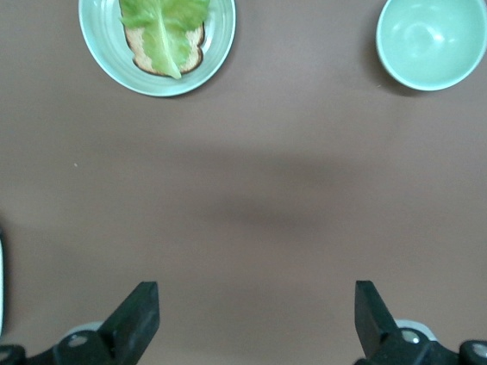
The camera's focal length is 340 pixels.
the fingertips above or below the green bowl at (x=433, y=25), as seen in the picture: Below
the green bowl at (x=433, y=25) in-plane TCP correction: Right by 210 millimeters, up by 215 millimeters
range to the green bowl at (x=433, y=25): 426 millimeters
